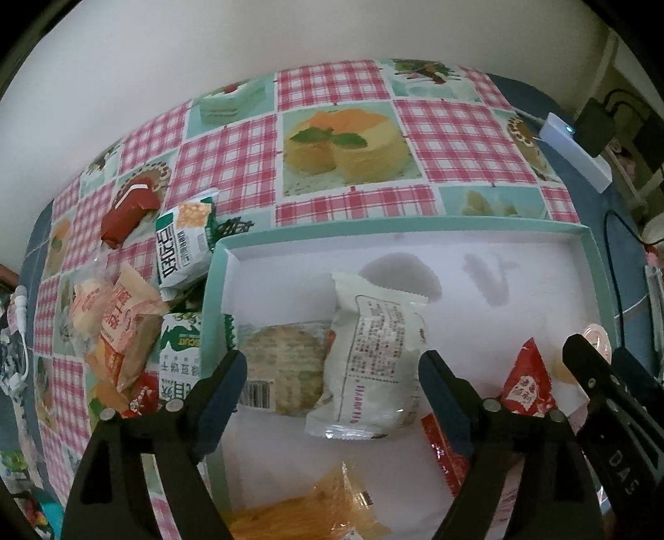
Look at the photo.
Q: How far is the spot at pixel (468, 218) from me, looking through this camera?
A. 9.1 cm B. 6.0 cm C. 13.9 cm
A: C
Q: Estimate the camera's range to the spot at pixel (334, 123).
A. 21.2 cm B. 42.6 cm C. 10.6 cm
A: A
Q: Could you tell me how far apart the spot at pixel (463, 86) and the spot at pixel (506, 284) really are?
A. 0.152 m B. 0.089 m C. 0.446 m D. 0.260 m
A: D
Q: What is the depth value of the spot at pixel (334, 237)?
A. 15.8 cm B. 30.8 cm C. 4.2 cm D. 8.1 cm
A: A
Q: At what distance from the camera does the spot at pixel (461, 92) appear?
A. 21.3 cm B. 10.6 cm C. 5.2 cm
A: A
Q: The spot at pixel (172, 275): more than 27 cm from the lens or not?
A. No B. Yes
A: A
